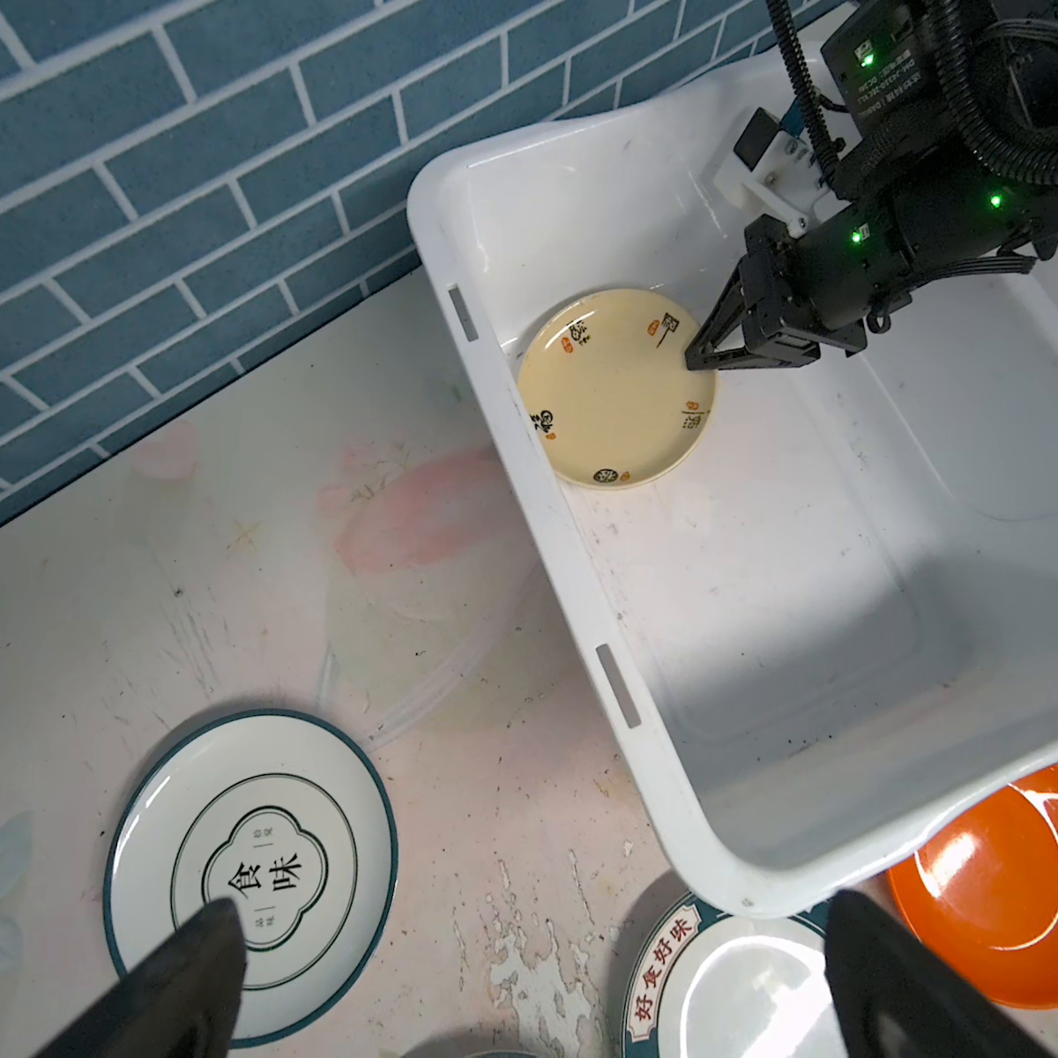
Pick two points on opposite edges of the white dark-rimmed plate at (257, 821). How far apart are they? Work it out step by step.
Physical span ≈ 17.9 cm
Edges: (135, 793), (375, 944)
Span in pixels = √((375 - 135)² + (944 - 793)²) = 284 px
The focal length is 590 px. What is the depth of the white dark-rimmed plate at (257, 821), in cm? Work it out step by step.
Distance from the camera = focal length × physical span / span in pixels = 590 × 17.9 / 284 = 37.2 cm
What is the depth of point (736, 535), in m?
0.445
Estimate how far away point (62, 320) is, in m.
0.381
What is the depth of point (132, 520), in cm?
45.1
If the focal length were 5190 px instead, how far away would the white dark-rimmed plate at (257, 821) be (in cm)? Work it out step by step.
Distance from the camera = focal length × physical span / span in pixels = 5190 × 17.9 / 284 = 327.1 cm
